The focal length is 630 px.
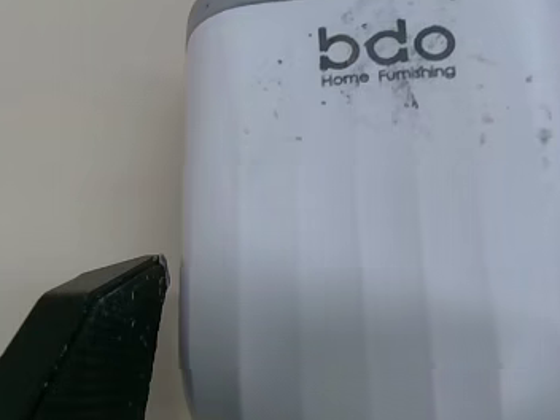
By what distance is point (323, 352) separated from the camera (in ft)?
0.244

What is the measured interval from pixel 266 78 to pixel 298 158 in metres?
0.014

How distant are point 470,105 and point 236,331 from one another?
0.138 ft

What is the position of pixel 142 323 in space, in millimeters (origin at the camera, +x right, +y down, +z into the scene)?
(-20, 17, 92)

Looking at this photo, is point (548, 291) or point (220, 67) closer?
point (548, 291)

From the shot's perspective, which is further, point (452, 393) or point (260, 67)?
point (260, 67)

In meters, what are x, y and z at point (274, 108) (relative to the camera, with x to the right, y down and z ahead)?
(-0.001, -0.014, 0.088)

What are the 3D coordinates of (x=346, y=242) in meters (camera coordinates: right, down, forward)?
(0.008, 0.004, 0.078)

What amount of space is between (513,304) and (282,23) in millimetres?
52

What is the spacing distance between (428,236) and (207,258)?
2.9 cm

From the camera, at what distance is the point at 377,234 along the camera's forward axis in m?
0.077

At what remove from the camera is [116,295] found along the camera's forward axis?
8.5 centimetres

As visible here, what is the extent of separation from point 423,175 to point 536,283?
0.019 meters

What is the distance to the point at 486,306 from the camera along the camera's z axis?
7.2 centimetres

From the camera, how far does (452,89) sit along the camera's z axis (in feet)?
0.271

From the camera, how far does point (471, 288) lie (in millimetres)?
73

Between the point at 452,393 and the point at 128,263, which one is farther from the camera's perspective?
the point at 128,263

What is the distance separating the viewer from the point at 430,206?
7.7 centimetres

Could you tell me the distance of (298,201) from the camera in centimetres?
8.1

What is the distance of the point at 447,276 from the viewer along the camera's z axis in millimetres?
74
